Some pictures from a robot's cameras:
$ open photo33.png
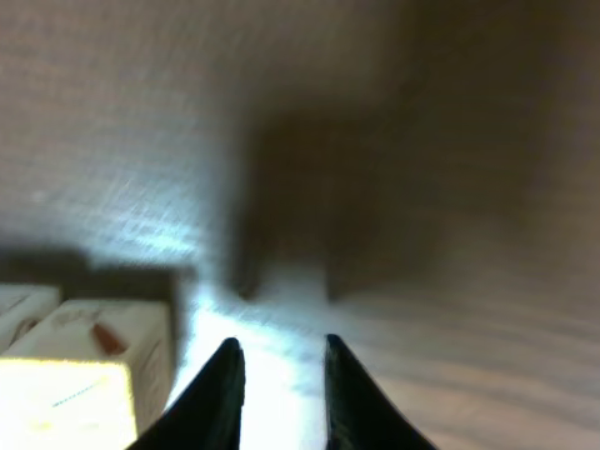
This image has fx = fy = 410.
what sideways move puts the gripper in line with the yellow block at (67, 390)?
Best guess: 4cm left.
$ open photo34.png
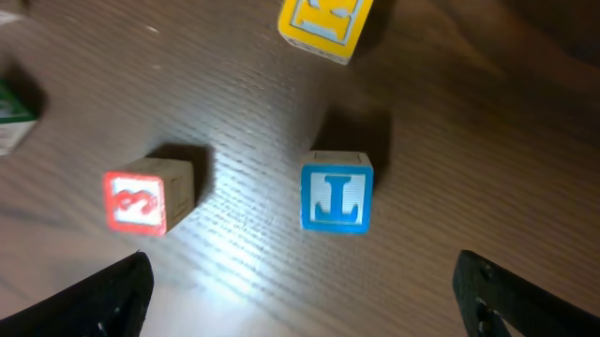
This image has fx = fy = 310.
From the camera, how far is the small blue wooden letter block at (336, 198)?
The camera is 13cm from the small blue wooden letter block at (336, 198).
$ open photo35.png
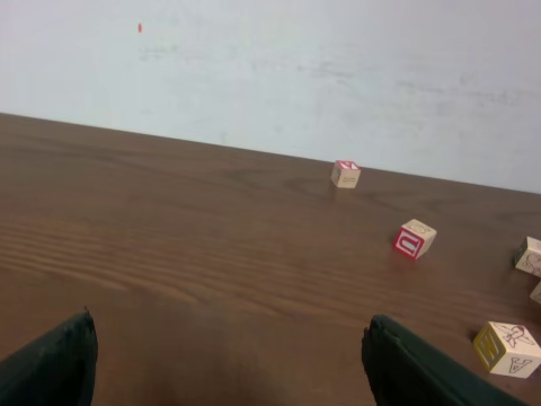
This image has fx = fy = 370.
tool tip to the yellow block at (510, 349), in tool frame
Should be 21cm right, 15cm down and 13cm forward.
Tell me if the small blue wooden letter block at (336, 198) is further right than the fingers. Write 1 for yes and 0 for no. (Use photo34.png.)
1
